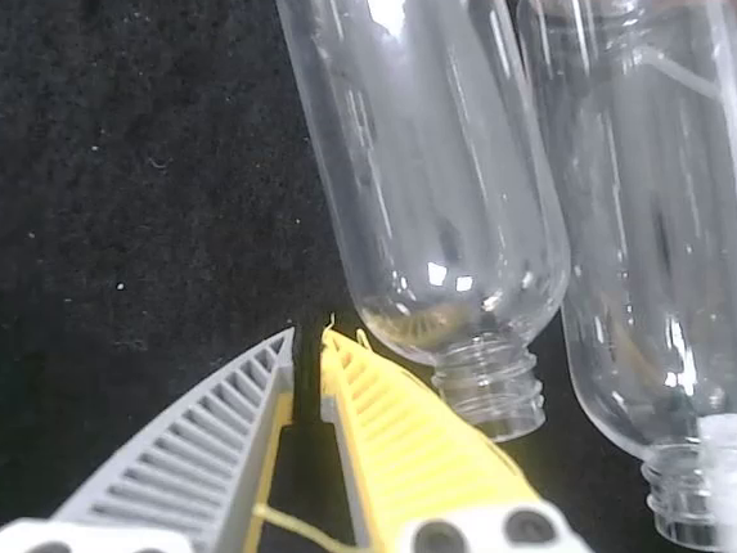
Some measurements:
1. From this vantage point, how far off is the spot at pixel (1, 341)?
The camera is 13.5 cm from the spot at pixel (1, 341).
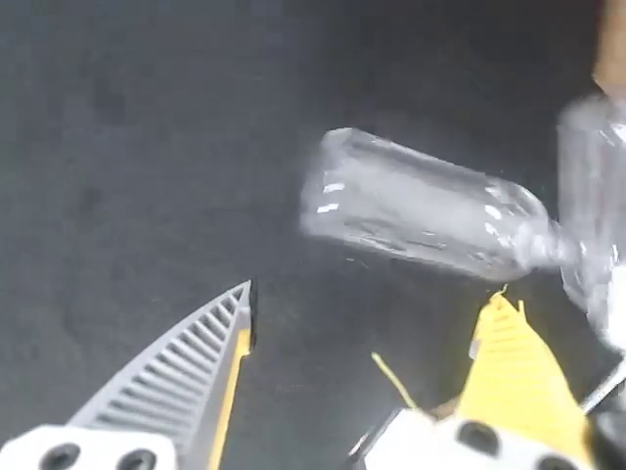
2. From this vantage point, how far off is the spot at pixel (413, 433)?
The camera is 7.5 cm from the spot at pixel (413, 433).
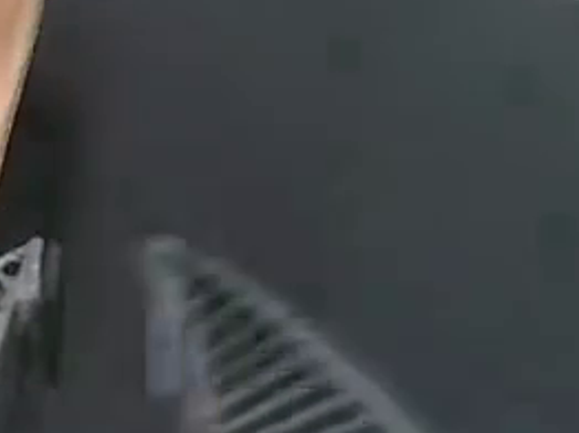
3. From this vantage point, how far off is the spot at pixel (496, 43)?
The camera is 39.7 cm from the spot at pixel (496, 43).
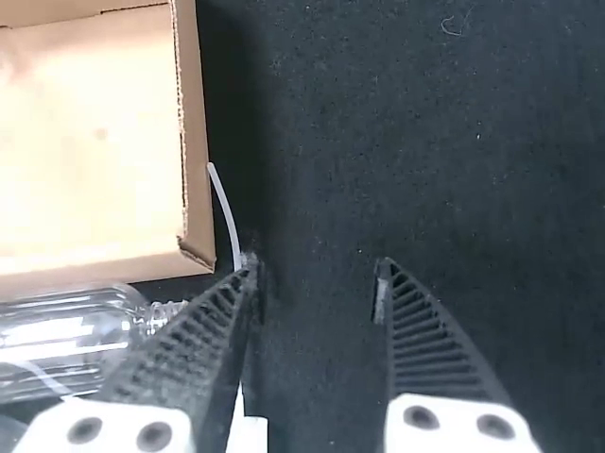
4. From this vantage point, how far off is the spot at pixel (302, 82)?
The camera is 20.5 cm from the spot at pixel (302, 82).
